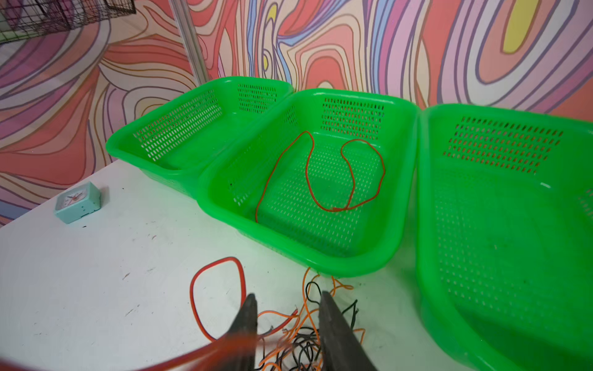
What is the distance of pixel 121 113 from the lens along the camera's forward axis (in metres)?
0.57

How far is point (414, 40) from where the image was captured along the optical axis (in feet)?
1.22

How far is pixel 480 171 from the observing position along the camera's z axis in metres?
0.37

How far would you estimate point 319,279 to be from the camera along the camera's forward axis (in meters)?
0.28

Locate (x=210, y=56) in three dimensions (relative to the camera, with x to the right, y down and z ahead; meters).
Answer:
(-0.237, -0.384, 0.665)

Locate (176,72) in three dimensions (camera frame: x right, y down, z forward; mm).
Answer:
(-341, -331, 656)

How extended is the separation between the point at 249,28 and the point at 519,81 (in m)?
0.56

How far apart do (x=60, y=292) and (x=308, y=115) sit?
1.716 feet

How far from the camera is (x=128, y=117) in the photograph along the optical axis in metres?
0.59

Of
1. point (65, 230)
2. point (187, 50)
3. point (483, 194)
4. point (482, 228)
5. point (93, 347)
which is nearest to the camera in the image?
point (93, 347)

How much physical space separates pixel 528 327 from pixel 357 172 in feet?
0.90

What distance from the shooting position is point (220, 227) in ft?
1.16

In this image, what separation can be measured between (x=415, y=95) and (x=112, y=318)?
605 millimetres

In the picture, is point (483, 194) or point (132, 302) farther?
point (483, 194)

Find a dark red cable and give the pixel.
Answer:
(306, 173)

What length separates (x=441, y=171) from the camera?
0.38 metres

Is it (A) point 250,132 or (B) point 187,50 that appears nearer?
(A) point 250,132

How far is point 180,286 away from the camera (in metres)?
0.29
